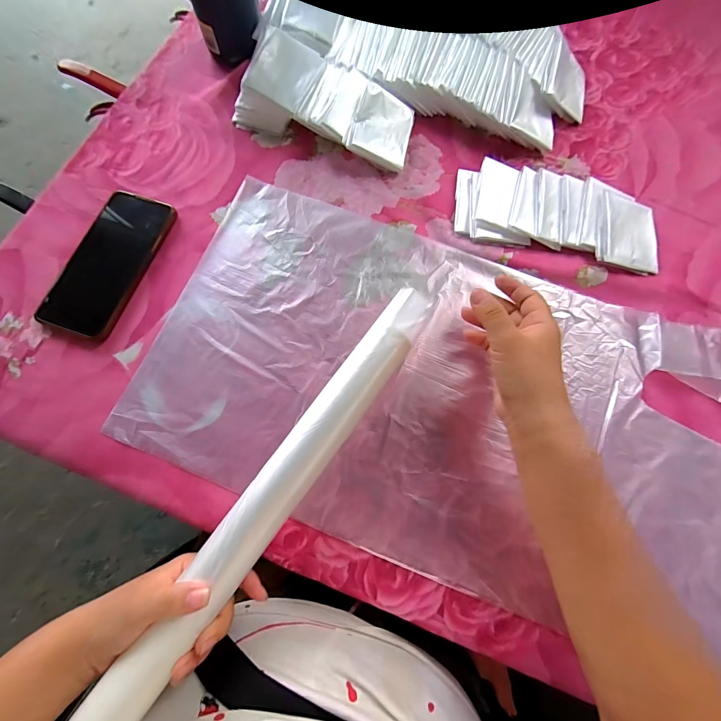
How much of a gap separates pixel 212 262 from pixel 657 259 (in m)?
0.470

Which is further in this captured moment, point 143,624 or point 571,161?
point 571,161

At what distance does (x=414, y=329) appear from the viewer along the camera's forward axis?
305 millimetres

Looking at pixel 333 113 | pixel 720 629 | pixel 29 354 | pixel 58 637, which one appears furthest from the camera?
pixel 333 113

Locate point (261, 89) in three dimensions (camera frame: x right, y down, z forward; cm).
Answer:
(-10.8, -29.4, 37.3)

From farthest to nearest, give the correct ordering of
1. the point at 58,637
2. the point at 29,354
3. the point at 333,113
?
the point at 333,113 → the point at 29,354 → the point at 58,637

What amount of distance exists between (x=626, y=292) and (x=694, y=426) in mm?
143

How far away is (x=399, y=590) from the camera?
28.6 cm

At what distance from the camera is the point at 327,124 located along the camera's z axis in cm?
37.7

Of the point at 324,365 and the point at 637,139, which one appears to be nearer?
the point at 324,365

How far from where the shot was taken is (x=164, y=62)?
437 millimetres

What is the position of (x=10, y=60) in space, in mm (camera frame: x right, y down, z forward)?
(-1092, -937, 1073)

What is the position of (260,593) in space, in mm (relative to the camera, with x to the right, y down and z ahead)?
(-80, 186, 274)

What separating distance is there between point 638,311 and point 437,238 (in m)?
0.214

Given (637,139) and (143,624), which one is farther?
(637,139)

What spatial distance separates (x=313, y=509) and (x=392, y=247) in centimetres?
27.0

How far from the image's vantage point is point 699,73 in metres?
0.442

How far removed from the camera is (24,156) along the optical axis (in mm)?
1140

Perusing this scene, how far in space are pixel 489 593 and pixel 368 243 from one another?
34.3 cm

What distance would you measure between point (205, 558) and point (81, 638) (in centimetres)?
8.7

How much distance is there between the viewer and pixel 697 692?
0.187 metres

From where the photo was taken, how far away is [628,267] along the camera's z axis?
358 mm

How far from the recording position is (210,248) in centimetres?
36.4
